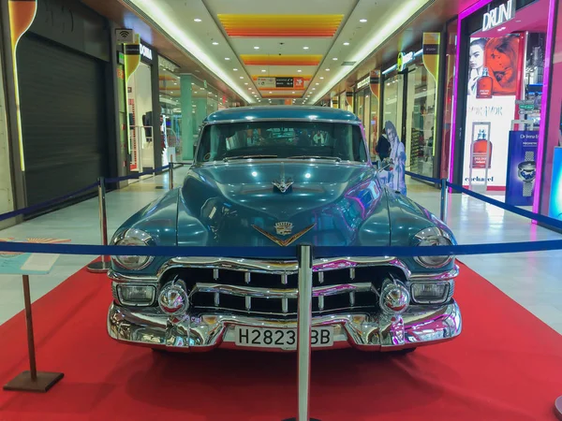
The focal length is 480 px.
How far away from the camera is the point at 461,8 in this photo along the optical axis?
995 centimetres

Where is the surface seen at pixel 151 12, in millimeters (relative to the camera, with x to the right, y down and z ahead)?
(-3162, -4829, 11633)

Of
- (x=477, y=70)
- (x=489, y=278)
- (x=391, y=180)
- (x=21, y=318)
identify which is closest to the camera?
(x=21, y=318)

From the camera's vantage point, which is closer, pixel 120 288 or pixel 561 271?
pixel 120 288

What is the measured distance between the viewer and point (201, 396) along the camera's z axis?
2598mm

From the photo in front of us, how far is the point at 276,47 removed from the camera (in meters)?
17.5

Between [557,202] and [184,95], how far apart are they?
18.6 metres

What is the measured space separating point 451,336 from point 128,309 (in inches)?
69.3

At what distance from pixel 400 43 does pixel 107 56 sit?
26.2ft

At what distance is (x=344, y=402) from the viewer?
8.32 feet

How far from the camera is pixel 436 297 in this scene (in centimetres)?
266

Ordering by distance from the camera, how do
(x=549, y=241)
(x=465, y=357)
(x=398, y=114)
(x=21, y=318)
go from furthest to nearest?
(x=398, y=114)
(x=21, y=318)
(x=465, y=357)
(x=549, y=241)

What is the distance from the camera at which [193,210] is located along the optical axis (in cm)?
281

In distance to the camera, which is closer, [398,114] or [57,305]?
[57,305]

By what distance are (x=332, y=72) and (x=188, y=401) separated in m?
22.4

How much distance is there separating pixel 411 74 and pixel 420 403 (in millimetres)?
14360

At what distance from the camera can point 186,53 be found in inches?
623

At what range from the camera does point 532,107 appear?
9227 millimetres

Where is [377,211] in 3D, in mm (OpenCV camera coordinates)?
(573, 8, 2822)

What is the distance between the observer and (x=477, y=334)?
11.1 ft

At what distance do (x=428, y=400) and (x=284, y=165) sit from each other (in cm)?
167

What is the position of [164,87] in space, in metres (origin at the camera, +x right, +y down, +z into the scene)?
(-4.28, -4.52, 17.53)

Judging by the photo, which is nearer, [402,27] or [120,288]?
[120,288]
